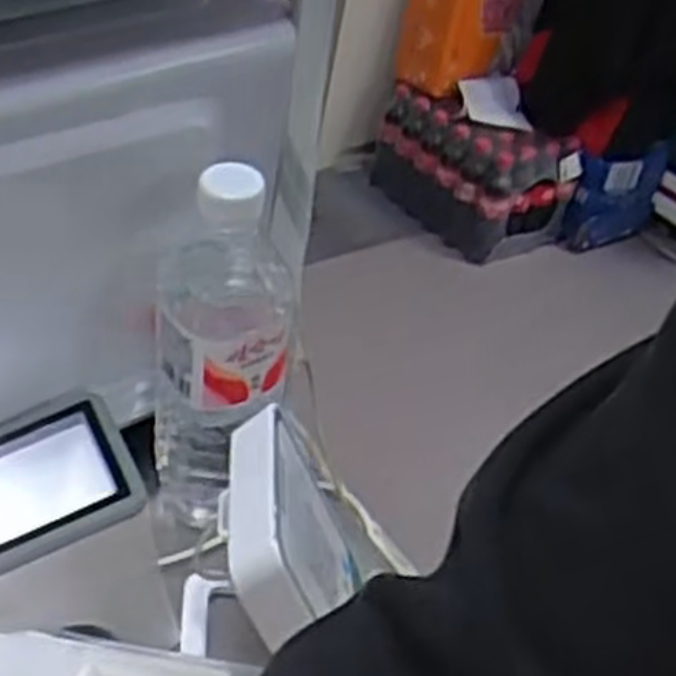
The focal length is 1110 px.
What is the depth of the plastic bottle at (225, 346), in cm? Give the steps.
Opposite edges: (211, 164), (211, 527)
True size ≈ 19.6 cm
Size in pixels = 527 − 164 = 363 px
Depth = focal length × true size / size in pixels = 1110 × 19.6 / 363 = 59.9 cm
